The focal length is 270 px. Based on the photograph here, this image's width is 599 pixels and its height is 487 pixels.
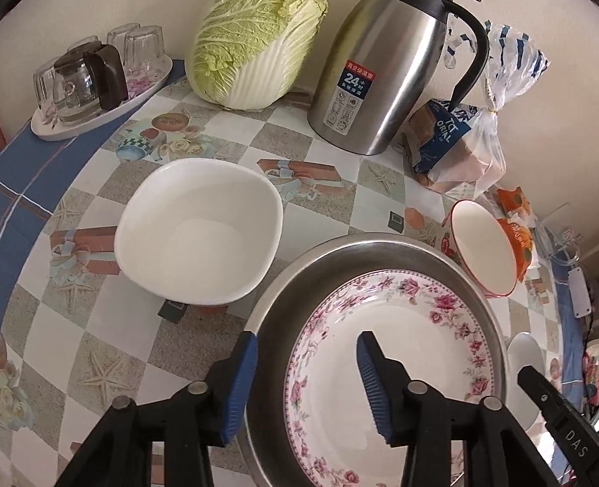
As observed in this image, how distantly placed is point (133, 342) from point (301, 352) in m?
0.133

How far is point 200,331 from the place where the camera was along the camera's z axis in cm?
18.4

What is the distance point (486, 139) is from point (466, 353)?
0.828 ft

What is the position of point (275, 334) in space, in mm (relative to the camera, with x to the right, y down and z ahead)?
(-14, 52, 145)

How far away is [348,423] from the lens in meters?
0.148

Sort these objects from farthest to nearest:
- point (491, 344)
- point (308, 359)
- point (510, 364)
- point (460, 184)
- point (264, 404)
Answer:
point (460, 184), point (510, 364), point (491, 344), point (308, 359), point (264, 404)

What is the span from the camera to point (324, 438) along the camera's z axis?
13.2cm

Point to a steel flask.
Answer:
(388, 65)

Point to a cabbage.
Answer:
(259, 40)

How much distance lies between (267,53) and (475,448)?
1.080 feet

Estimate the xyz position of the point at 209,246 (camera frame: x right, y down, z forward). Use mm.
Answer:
(-78, 2, 218)

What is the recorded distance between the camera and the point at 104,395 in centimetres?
13.6

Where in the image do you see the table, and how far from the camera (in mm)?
(104,362), 149 mm

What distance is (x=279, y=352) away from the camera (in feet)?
0.459

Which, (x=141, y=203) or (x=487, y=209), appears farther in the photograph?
(x=487, y=209)

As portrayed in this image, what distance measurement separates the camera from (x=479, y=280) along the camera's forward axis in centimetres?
20.0

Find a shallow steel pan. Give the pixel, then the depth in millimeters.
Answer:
[392,252], 194 millimeters

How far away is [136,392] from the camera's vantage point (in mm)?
146

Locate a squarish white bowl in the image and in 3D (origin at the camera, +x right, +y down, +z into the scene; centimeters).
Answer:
(199, 237), at (-8.8, -0.6, 21.9)

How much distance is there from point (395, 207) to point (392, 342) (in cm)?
16.8

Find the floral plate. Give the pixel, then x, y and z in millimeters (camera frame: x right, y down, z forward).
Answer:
(435,355), at (114, 91, 185)

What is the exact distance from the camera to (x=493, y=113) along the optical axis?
231mm

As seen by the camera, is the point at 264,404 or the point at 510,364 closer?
the point at 264,404
